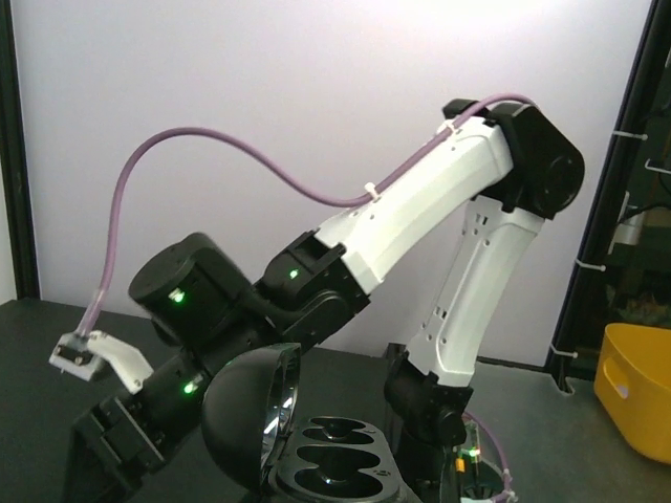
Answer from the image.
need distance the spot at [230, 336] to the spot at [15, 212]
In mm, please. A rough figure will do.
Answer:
724
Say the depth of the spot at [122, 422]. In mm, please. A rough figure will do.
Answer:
316
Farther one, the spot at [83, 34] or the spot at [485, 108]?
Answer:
spot at [83, 34]
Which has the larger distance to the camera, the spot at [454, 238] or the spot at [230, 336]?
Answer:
spot at [454, 238]
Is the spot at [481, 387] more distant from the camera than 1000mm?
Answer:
No.
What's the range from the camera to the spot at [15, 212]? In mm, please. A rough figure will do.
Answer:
833
